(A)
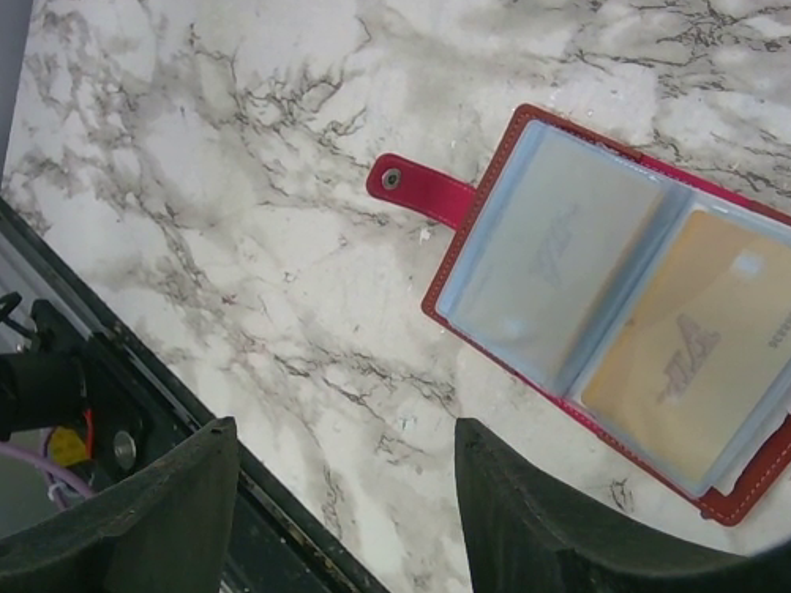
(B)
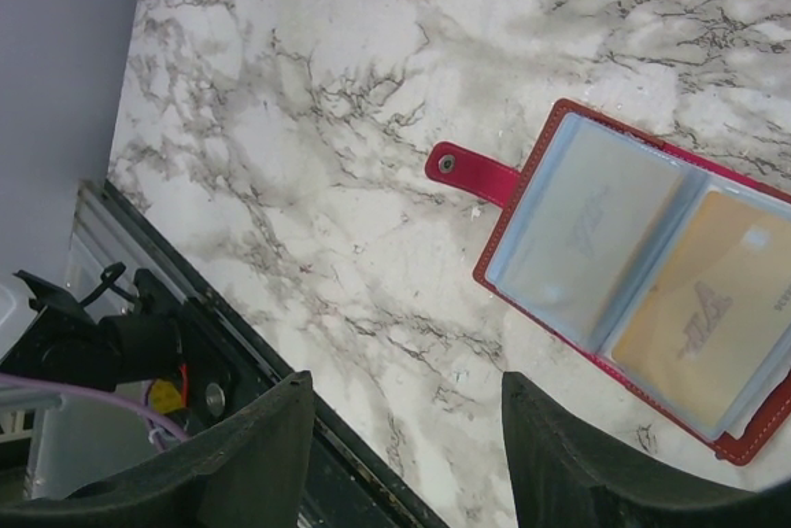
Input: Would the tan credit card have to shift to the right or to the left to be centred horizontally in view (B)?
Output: Left
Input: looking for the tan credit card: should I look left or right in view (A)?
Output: Right
